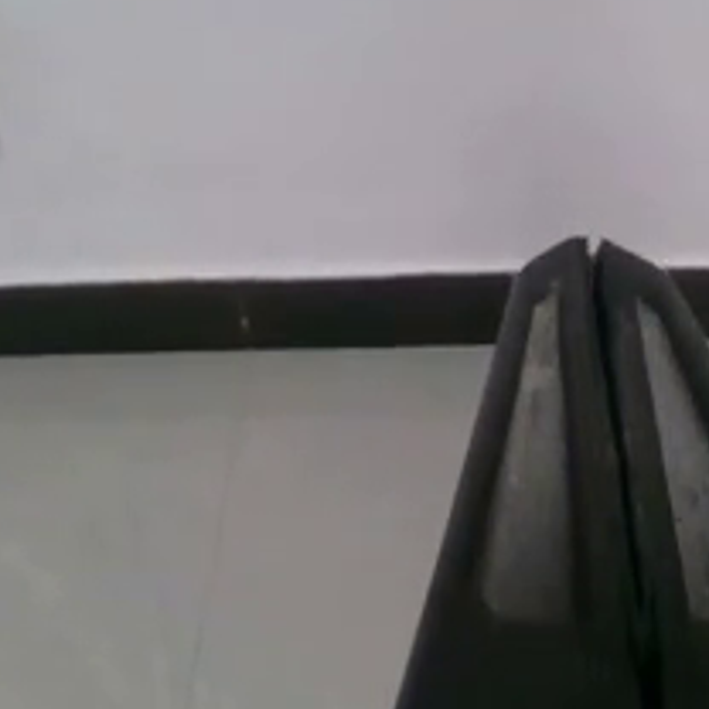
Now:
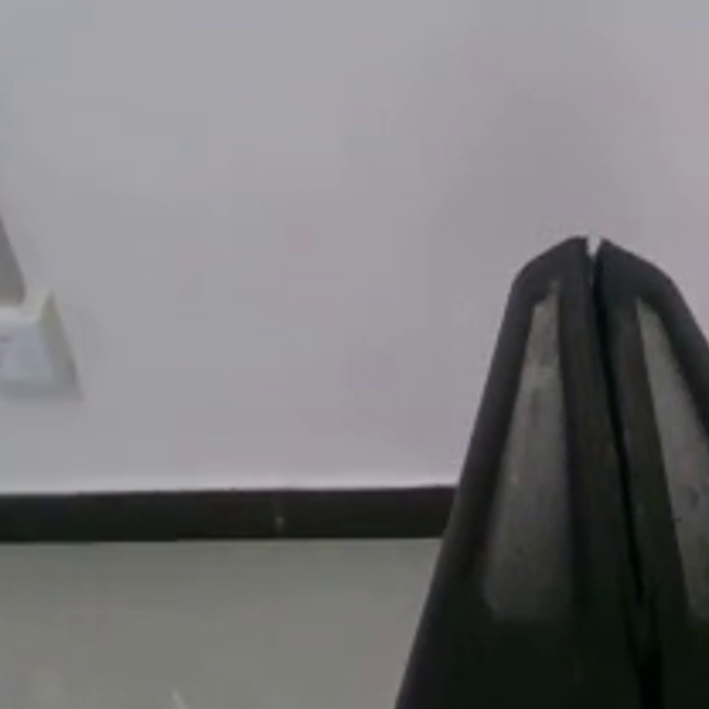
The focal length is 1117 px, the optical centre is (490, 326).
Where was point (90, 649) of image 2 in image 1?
[16, 472]
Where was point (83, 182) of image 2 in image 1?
out of view
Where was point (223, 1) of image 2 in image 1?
out of view
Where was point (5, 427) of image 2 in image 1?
out of view
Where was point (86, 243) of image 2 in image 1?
out of view
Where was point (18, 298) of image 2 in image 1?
out of view
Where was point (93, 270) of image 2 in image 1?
out of view
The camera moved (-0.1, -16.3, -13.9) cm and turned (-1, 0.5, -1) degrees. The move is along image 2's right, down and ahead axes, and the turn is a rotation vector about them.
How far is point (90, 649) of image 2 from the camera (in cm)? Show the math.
In image 1: (16, 472)
Lens distortion: small
Corrected for the turn = (16, 472) rotated by (1, -0.5, 1) degrees = (3, 444)
Disparity in y = 444 - 649 = -205 px
Pixels from centre = 444 - 326 = 118 px
Depth = (focal length · move down - pixels from centre · move ahead) / disparity = (1117 · (-16.3) - 118 · (-13.9)) / (-205) = (-18207.1 - (-1640.2)) / (-205) = -16566.9 / (-205) = 80.8 cm
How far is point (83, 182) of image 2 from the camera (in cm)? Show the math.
In image 1: out of view, so can't triangulate
Depth by eye ≈ 65.1 cm
